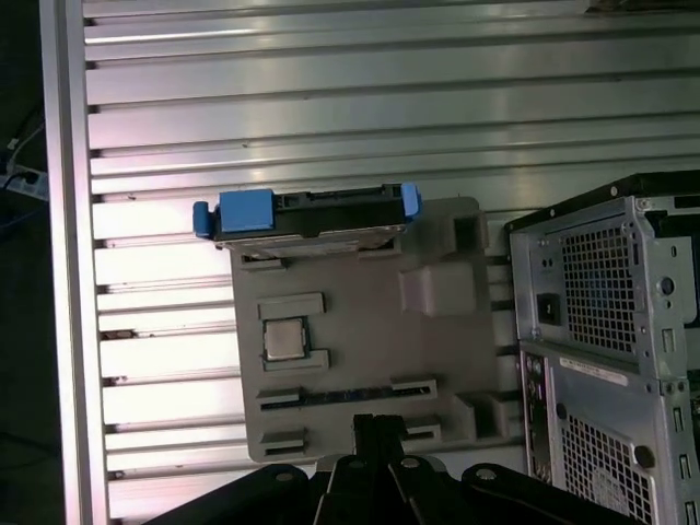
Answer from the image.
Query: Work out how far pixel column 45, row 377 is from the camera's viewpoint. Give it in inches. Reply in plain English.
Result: The distance between the lens and pixel column 45, row 377 is 45.6 in.
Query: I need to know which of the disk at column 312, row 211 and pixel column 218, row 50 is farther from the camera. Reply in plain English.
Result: Looking at the disk at column 312, row 211 and pixel column 218, row 50, the one further back is pixel column 218, row 50.
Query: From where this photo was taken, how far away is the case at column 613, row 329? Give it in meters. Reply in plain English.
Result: Seen from the camera, the case at column 613, row 329 lies at a depth of 0.262 m.
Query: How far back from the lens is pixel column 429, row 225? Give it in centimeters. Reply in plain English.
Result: In camera coordinates, pixel column 429, row 225 has a depth of 37.3 cm.
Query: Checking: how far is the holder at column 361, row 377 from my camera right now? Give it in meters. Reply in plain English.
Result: From where the picture was taken, the holder at column 361, row 377 is about 0.366 m away.
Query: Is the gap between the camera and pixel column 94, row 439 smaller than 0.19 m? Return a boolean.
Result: False
